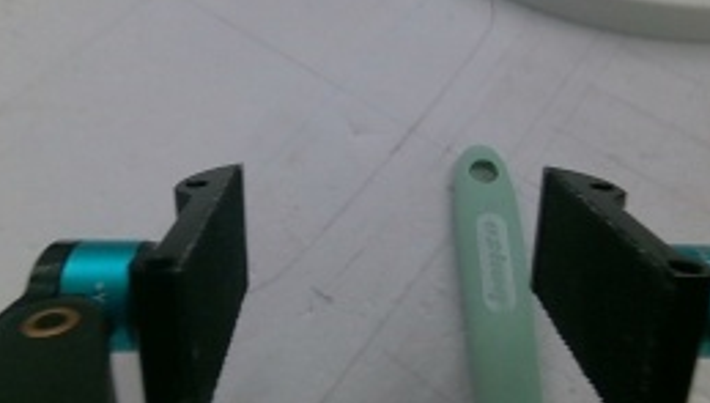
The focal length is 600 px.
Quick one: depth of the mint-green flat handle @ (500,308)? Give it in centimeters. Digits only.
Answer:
13.6
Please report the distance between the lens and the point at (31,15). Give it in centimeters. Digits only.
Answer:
18.9
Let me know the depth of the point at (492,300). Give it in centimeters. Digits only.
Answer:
13.7
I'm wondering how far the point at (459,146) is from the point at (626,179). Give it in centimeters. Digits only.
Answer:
4.4
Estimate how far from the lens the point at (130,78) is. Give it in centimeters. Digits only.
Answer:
17.5
